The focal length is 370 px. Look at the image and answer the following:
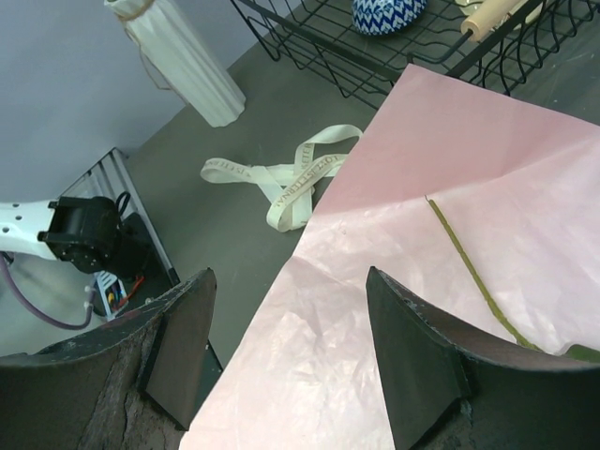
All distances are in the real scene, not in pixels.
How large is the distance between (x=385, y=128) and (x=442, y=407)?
0.31 meters

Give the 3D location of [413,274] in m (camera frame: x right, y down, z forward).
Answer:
(0.125, 0.050, 0.401)

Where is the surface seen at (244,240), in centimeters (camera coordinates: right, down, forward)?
(-7.8, 1.7, 51.7)

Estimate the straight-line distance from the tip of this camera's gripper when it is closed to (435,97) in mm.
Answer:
249

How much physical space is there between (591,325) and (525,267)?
7.0 centimetres

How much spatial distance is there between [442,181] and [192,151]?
43.1cm

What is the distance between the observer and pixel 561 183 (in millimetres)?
380

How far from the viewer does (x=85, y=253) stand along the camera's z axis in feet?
1.52

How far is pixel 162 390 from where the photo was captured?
0.09 metres

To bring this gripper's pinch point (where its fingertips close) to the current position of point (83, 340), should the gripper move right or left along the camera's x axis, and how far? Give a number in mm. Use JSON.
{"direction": "left", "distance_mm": 43}

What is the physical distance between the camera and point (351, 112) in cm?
53.6

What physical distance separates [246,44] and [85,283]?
52.8cm

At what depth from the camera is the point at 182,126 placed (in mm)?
691

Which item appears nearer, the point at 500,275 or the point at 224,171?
the point at 500,275

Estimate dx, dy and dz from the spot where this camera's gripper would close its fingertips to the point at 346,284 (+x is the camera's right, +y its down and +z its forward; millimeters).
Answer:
(57, 45, 275)

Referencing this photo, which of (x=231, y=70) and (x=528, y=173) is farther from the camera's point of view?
(x=231, y=70)

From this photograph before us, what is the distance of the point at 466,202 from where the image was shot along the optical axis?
16.15 inches

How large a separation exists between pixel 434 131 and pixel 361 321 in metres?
0.21

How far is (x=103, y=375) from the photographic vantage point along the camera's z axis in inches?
2.45

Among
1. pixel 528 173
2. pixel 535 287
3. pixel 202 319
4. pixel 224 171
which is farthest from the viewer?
pixel 224 171

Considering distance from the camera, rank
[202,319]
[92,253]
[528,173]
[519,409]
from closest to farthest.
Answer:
[519,409], [202,319], [528,173], [92,253]

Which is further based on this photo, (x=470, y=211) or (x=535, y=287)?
(x=470, y=211)

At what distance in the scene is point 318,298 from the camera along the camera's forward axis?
42.7 centimetres

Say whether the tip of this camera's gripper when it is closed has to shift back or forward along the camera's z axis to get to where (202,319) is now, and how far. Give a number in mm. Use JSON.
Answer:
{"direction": "back", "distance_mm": 20}

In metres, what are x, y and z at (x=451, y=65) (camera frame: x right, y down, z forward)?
(0.201, -0.216, 0.482)

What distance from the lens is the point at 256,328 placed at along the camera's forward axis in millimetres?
440

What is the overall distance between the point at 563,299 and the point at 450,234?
0.385 ft
